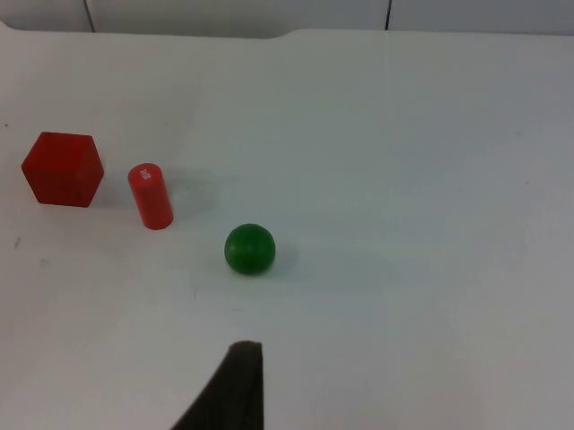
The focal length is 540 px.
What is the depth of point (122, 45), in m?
0.709
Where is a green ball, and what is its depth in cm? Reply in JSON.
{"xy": [249, 248], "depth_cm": 44.8}
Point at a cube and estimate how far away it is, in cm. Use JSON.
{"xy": [62, 169], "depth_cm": 48.9}
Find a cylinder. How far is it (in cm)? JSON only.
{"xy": [150, 196], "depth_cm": 47.1}
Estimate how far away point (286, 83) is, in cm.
65.5
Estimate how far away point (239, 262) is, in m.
0.452
